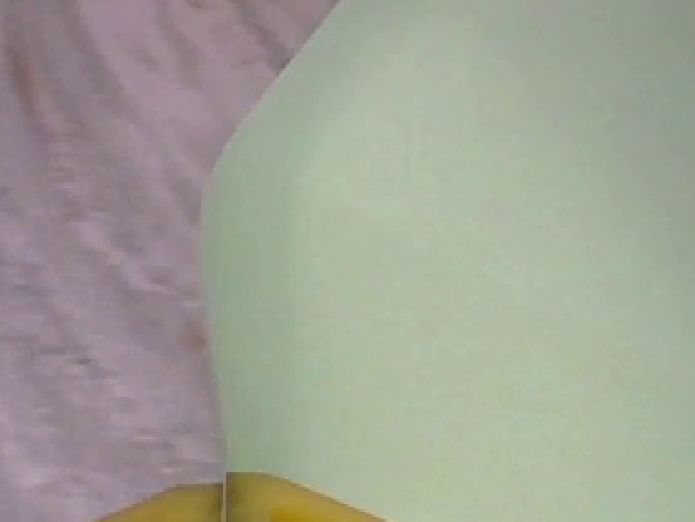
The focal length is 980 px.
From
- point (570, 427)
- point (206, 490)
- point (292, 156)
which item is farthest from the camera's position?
point (292, 156)

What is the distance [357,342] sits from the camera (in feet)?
0.458

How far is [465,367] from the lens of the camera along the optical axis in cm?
13.2

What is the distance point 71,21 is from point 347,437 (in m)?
0.086

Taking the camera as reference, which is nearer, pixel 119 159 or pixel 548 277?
pixel 548 277

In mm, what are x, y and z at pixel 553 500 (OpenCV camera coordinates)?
(24, 28, 123)

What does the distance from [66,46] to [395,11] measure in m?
0.059

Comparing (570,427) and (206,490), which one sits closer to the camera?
(206,490)

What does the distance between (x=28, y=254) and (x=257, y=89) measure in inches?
1.88

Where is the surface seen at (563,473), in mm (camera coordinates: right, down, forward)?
(25, 25, 124)

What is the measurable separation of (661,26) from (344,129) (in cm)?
4.5

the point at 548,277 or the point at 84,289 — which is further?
the point at 84,289

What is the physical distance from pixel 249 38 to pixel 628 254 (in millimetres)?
67

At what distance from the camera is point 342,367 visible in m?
0.140

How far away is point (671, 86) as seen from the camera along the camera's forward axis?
4.88 inches

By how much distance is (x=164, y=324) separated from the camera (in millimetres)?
152

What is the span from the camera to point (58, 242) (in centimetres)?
15.9

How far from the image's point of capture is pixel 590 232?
0.126m

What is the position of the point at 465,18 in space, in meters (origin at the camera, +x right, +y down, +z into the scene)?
(0.016, -0.034, 0.140)

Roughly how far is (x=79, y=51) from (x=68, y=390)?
5.7cm

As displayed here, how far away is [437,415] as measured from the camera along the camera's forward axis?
0.132 metres

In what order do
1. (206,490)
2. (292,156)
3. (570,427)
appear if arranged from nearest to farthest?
(206,490) < (570,427) < (292,156)

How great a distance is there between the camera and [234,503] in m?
0.086
